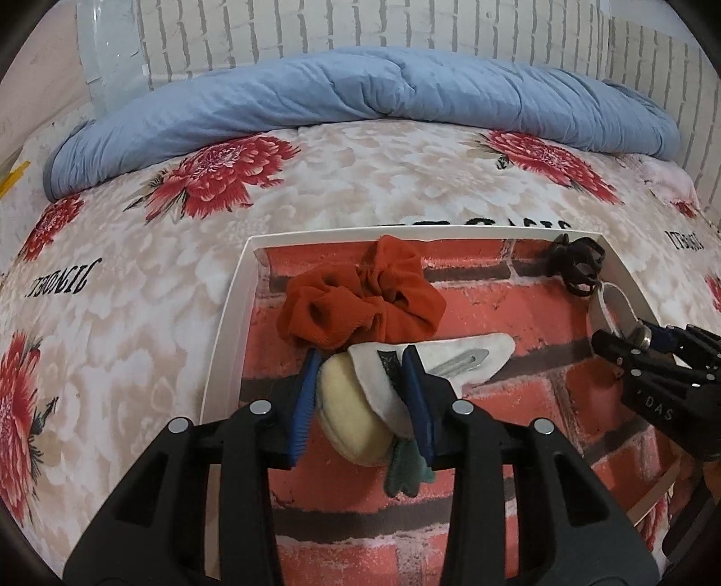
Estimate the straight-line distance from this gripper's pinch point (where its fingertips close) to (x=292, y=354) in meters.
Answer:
0.05

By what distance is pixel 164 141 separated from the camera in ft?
1.31

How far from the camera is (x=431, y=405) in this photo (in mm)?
81

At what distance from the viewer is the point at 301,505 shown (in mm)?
106

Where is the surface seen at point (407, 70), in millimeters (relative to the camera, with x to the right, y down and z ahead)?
(91, -421, 415)

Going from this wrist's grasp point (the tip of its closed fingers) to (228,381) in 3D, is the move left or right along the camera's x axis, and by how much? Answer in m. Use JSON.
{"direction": "left", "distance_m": 0.073}

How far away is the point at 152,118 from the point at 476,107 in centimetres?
66.4

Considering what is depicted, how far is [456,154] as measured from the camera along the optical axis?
0.36m

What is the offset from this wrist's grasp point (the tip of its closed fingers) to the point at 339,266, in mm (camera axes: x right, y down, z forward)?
(-12, -47, 34)

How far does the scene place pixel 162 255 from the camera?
0.760 feet

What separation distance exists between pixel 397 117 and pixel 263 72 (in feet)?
0.93

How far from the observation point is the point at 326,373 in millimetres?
110

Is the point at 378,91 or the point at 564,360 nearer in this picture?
the point at 564,360

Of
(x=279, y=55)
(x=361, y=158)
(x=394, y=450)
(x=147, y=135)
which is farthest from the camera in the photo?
(x=279, y=55)

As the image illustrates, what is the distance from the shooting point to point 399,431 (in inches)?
3.87

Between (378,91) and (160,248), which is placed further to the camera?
(378,91)

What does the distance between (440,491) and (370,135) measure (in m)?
0.46

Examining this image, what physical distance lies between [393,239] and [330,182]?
0.16 metres

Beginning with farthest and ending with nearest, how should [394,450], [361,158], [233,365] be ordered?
[361,158] → [233,365] → [394,450]

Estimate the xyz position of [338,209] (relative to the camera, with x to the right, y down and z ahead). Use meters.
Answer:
(-0.021, -0.075, 0.265)

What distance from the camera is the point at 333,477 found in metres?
0.12

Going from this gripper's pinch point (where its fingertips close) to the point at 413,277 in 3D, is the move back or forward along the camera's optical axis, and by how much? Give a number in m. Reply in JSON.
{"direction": "forward", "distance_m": 0.029}

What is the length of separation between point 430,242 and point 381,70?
42.5cm

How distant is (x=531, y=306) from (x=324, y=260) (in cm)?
16.2

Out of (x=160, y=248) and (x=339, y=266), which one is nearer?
(x=339, y=266)

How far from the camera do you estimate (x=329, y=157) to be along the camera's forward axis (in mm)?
350

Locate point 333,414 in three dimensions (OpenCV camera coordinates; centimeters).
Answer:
(-1.1, 5.0, 10.1)
